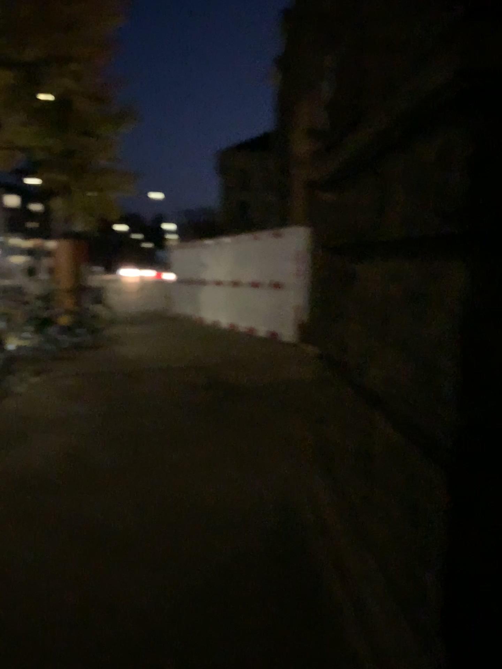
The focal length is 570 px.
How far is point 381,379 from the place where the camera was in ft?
6.24

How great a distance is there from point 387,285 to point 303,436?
2829mm

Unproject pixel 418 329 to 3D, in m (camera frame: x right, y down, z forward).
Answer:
(0.47, 0.01, 1.56)

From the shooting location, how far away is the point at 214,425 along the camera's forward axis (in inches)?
192

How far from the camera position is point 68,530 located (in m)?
2.89

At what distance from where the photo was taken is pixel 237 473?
3.73 m

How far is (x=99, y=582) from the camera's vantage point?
94.5 inches

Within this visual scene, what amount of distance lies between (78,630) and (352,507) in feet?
3.77

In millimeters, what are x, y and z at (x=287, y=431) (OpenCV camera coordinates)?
(315, 871, 4727)

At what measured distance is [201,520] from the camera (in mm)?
3012

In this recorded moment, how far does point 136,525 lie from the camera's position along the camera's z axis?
9.66ft

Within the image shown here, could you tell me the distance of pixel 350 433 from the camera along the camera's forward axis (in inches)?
93.9

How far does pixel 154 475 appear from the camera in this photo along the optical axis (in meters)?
3.66

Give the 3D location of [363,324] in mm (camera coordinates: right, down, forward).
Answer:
(435, -12, 2164)
